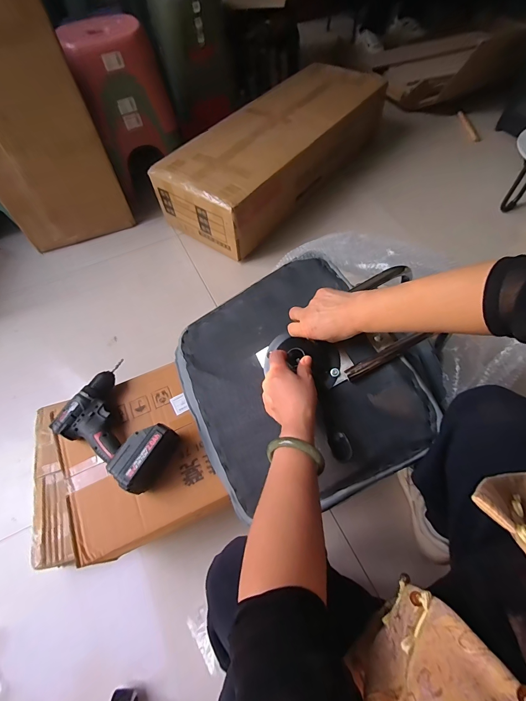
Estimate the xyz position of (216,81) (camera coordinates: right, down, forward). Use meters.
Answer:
(-0.201, -1.167, 1.421)

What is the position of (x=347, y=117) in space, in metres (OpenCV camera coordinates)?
(0.333, -0.920, 1.292)

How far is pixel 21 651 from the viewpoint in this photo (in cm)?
67.6

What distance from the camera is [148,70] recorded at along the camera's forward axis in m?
1.133

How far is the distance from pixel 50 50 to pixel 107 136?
0.930ft

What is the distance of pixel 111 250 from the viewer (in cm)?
124.1

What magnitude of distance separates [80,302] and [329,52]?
214.8 cm

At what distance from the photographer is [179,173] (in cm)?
109.4

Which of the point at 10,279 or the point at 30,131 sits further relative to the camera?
the point at 10,279

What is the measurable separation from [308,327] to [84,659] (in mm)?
836

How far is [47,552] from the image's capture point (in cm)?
67.9

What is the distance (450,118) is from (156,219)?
157.9 centimetres

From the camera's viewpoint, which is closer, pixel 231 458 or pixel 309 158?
pixel 231 458

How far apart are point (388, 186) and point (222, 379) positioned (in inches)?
58.78

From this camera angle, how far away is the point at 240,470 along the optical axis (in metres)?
0.539

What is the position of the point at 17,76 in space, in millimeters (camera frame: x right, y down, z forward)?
(-690, -771, 920)

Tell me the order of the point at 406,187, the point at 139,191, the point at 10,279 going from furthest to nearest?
1. the point at 406,187
2. the point at 139,191
3. the point at 10,279

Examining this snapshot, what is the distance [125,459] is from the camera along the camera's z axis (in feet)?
1.791

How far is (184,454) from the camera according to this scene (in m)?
0.624

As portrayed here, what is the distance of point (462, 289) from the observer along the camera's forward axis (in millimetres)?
337

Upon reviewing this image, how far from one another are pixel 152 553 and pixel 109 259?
0.976 meters

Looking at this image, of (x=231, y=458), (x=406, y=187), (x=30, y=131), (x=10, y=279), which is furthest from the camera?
(x=406, y=187)

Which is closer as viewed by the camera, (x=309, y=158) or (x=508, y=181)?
(x=309, y=158)
